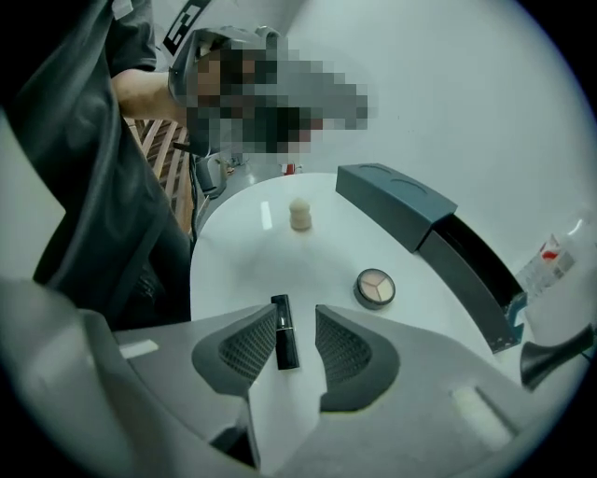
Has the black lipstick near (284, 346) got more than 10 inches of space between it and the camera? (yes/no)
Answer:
No
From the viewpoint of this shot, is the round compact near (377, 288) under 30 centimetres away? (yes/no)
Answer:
Yes
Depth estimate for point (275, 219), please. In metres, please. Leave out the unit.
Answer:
0.282
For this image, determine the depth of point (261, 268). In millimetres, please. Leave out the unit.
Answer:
198
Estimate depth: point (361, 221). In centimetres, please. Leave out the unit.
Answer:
26.5
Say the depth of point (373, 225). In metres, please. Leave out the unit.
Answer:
0.255
